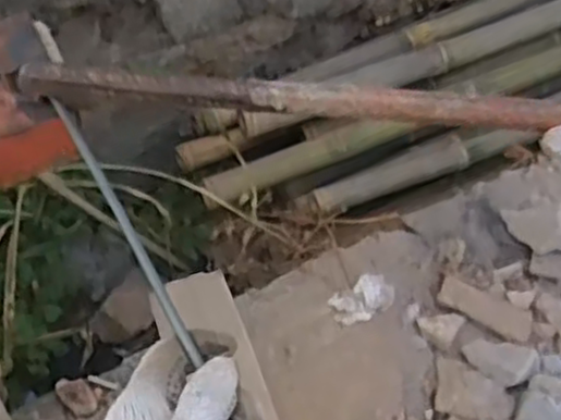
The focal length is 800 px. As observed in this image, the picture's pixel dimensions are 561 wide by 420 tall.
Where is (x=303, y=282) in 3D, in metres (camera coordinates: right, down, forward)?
(0.041, 0.145, 1.620)

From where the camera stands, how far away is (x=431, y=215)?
5.623 feet

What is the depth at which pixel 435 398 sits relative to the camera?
149.8 cm

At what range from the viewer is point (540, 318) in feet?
5.136

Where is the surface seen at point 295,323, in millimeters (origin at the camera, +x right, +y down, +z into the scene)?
(25, 220, 1565)

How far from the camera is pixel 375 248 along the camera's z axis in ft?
5.485

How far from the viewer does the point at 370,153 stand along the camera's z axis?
1843 mm

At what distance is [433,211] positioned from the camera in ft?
5.637

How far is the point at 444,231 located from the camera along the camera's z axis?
5.452ft

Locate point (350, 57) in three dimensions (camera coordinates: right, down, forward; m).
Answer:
(0.152, -0.350, 1.895)

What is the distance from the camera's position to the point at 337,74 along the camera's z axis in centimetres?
186.3

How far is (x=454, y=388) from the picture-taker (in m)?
1.497
